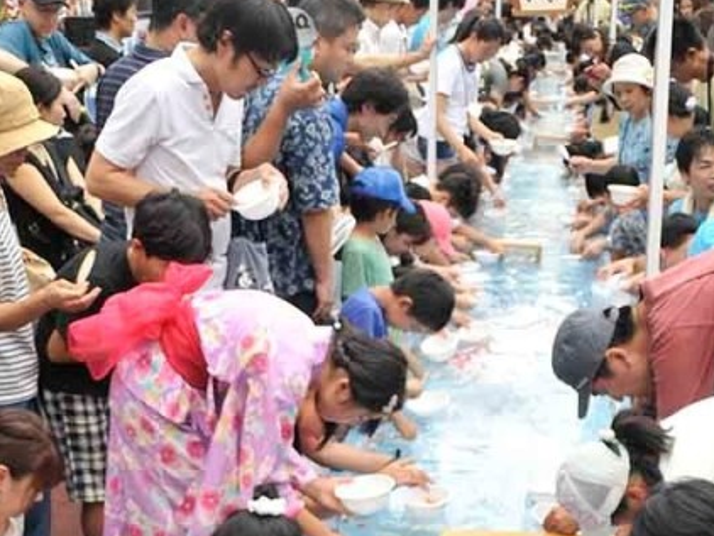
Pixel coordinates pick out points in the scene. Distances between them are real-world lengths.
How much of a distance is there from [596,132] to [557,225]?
130 cm

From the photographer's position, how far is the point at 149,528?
2655 millimetres

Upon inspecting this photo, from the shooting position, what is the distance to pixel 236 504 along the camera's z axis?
244 cm

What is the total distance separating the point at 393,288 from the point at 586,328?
104cm

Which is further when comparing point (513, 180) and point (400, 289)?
point (513, 180)

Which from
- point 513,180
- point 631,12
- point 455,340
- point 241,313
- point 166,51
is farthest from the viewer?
point 631,12

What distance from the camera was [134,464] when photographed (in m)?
2.63

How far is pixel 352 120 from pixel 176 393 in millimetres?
2241

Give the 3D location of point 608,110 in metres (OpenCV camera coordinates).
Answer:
(1.85, -1.16, 7.51)

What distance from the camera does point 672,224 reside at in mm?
4014

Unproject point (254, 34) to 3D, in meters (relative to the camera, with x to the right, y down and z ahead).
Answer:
(-0.27, -0.63, 2.81)

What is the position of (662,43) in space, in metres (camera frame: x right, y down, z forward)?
(1.01, -0.75, 3.37)

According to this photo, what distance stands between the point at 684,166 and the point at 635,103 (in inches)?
49.8

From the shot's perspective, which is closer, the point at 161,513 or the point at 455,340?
the point at 161,513

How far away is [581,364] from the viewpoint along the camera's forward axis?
2.51 metres

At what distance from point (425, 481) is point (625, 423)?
975 mm

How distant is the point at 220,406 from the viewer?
8.16 ft

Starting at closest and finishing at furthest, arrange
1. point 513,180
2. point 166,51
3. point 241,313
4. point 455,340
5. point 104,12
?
point 241,313 → point 166,51 → point 455,340 → point 104,12 → point 513,180

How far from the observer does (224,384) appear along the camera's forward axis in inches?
97.0

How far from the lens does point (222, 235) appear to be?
3.20m

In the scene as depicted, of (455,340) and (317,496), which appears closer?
(317,496)

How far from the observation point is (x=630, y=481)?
7.50 feet

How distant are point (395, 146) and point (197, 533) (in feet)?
10.9
